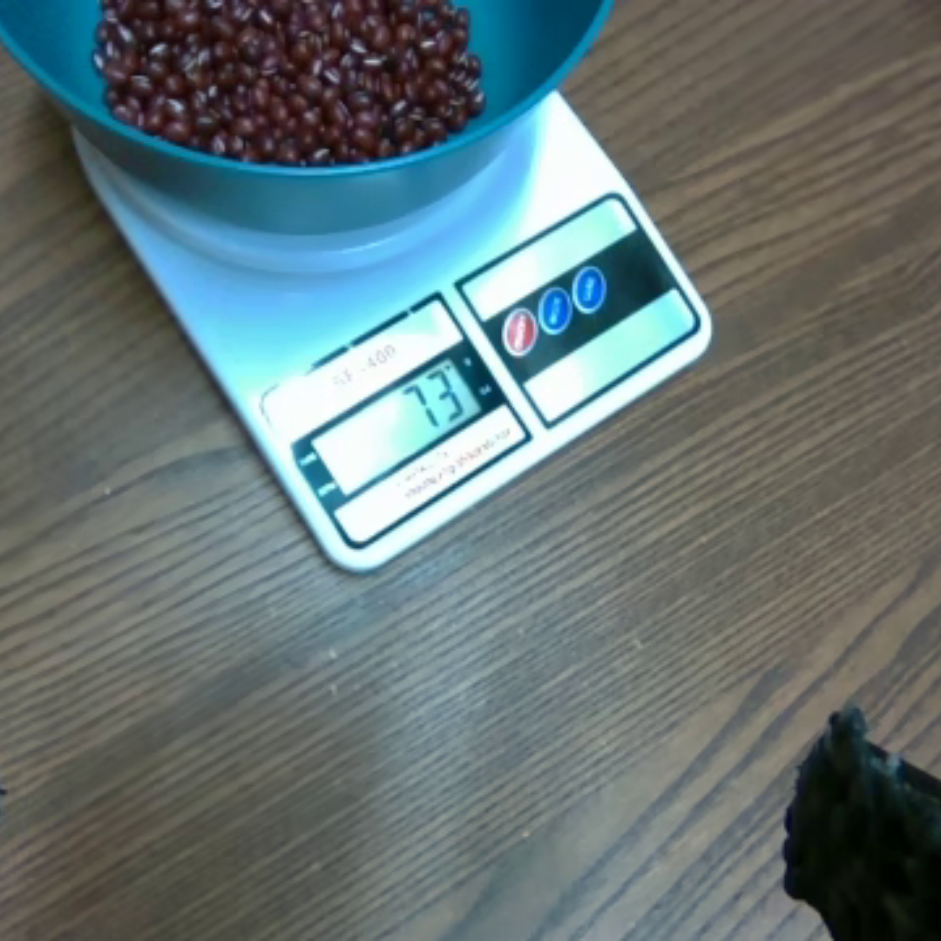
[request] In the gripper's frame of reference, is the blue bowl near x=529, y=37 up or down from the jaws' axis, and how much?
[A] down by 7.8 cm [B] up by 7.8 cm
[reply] [B] up by 7.8 cm
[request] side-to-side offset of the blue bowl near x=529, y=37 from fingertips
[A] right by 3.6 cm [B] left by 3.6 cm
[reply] [A] right by 3.6 cm
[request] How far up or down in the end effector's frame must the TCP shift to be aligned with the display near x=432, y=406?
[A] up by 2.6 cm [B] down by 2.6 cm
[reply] [B] down by 2.6 cm
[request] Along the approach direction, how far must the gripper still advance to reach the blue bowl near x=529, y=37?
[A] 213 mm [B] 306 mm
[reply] [A] 213 mm
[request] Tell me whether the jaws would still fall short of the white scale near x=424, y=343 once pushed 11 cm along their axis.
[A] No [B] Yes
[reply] [B] Yes
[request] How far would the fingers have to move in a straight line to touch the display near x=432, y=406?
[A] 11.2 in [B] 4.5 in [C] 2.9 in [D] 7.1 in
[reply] [D] 7.1 in
